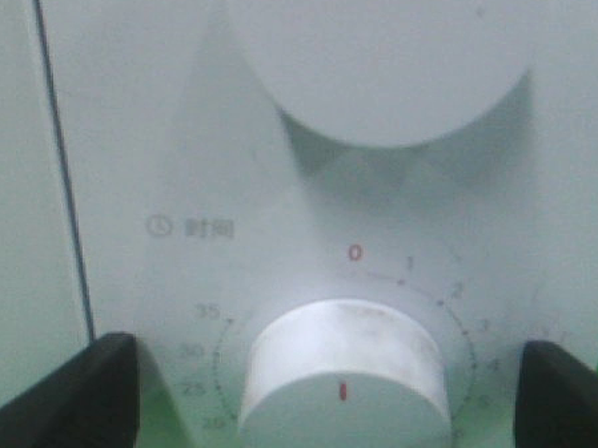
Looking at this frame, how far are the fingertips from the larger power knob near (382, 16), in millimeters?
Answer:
About 70 mm
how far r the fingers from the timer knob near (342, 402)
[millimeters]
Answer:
About 15 mm
